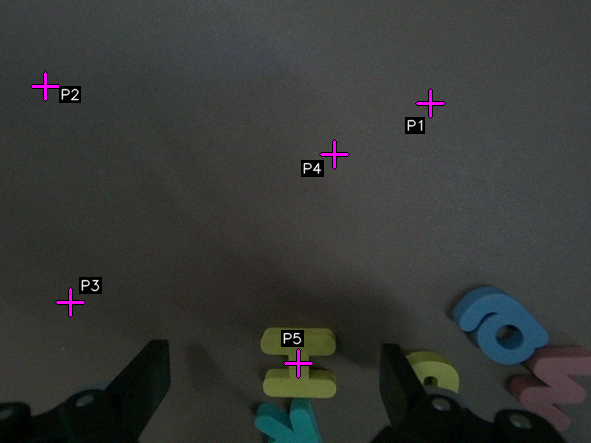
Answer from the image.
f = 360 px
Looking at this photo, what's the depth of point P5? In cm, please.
Roughly 15.0 cm
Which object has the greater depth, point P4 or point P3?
Point P3
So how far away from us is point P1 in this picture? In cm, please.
Roughly 13.3 cm
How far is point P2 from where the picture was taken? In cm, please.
Roughly 14.2 cm
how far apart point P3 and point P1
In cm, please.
Roughly 17.4 cm
